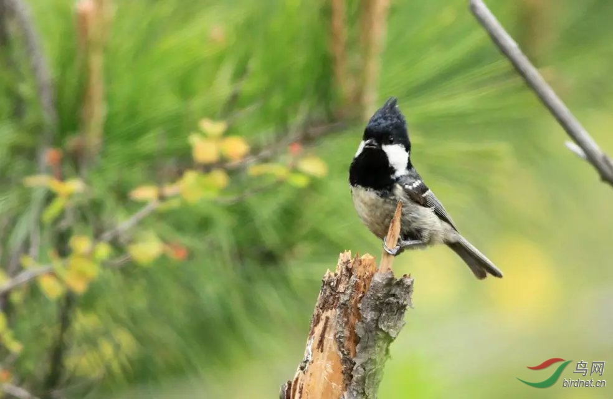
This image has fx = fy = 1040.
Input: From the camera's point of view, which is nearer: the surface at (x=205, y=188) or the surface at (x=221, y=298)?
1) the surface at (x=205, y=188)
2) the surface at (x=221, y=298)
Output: 1
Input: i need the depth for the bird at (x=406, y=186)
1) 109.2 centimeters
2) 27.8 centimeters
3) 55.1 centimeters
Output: 3
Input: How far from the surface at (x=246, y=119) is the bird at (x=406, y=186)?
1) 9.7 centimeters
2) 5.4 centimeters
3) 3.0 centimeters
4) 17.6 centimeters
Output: 1
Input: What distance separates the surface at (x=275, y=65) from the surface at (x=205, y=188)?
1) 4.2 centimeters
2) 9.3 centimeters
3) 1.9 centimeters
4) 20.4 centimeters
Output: 2
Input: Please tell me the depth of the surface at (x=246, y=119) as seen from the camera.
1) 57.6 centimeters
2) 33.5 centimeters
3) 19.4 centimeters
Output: 1
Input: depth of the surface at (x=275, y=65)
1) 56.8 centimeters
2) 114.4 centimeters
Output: 1
